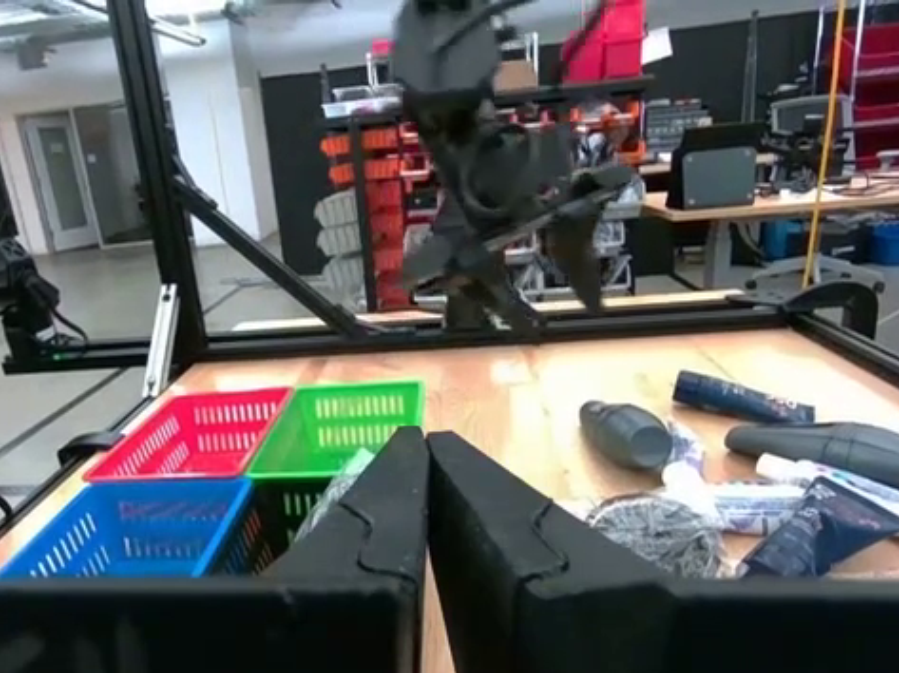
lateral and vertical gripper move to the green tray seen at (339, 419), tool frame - 3 centimeters to the left / 19 centimeters down.
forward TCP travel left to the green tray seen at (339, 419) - 37 centimeters.
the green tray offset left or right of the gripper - 3 centimeters to the left.
